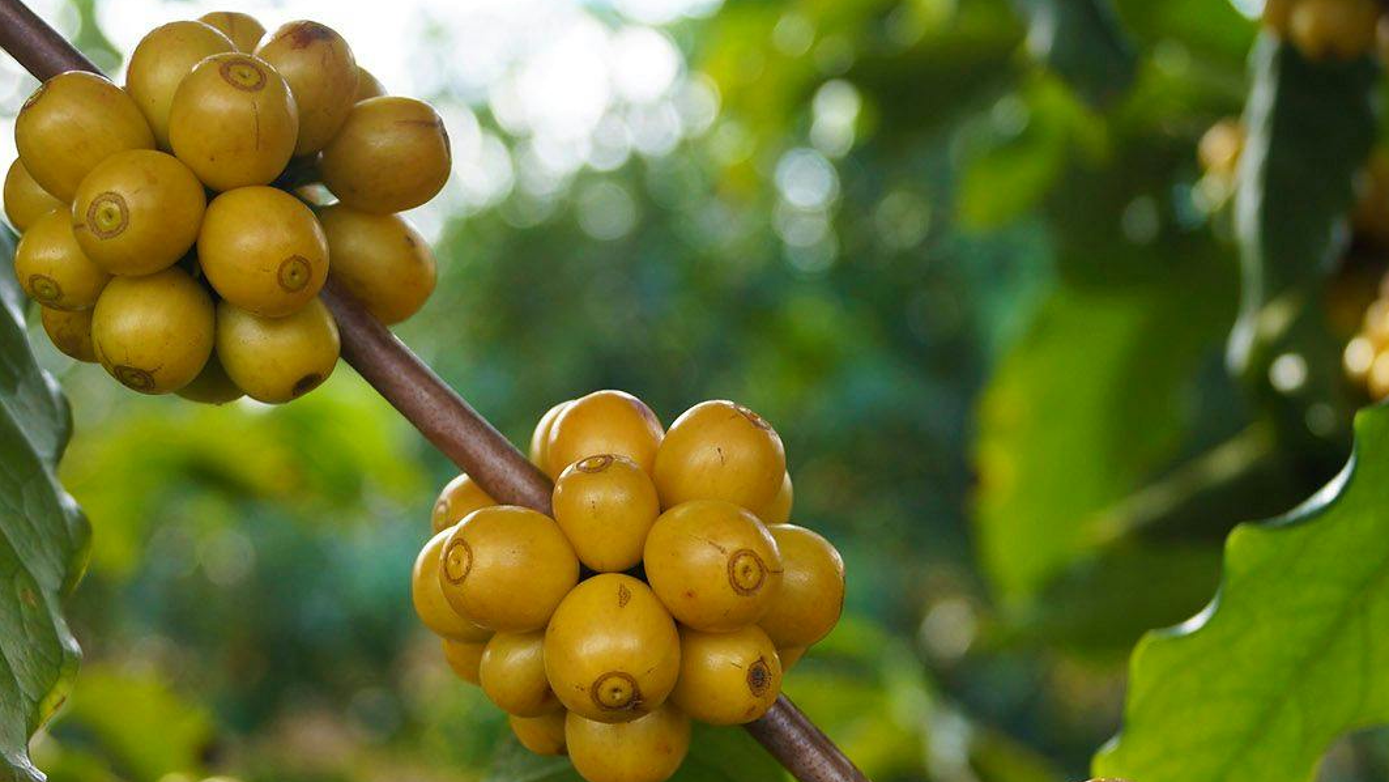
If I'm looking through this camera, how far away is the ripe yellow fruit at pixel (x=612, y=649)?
Around 20.0cm.
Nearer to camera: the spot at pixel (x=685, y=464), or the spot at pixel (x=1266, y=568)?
The spot at pixel (x=685, y=464).
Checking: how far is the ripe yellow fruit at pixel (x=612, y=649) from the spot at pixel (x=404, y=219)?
Around 5.4cm.
